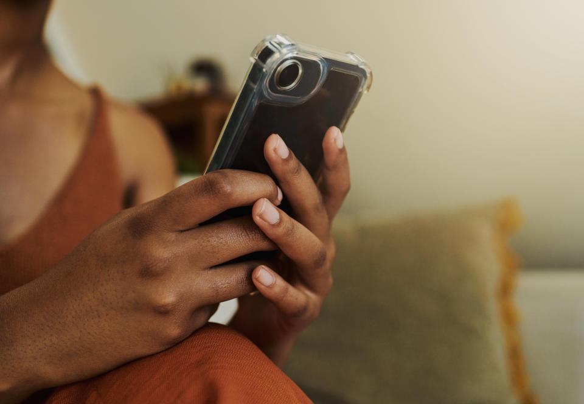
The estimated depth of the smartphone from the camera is 32.9 centimetres.
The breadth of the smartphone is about 6.6 centimetres.
